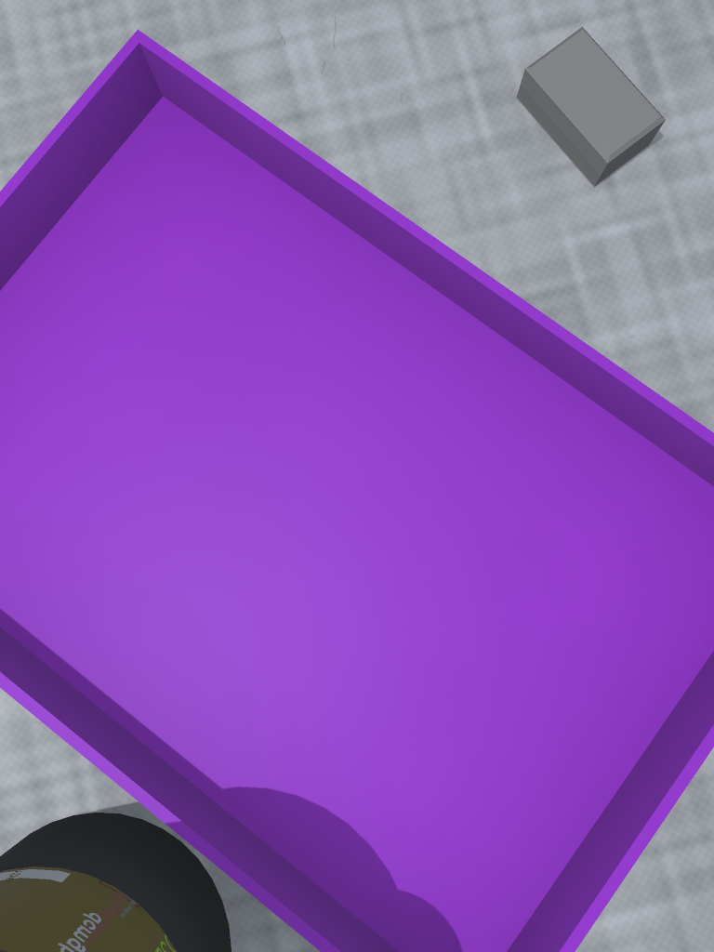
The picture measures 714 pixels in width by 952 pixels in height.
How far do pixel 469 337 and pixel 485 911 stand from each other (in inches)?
6.42

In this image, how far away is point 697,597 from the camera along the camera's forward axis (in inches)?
8.48

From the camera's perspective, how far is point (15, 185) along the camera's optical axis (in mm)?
210

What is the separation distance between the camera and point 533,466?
221 millimetres

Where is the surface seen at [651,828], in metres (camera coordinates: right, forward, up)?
(0.073, 0.185, -0.087)

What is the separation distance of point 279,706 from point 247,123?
0.546 ft

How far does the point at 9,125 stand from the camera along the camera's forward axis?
0.793 ft

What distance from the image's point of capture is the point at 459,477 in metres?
0.221

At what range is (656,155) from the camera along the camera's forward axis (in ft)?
0.774

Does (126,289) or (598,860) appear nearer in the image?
(598,860)

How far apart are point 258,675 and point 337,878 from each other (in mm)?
59

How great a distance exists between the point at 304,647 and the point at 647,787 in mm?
99

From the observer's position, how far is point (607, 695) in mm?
212

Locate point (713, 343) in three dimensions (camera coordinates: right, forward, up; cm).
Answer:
(10.8, 22.8, 4.0)

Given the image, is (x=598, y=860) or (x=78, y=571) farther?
(x=78, y=571)

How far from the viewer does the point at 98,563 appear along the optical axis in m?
0.220
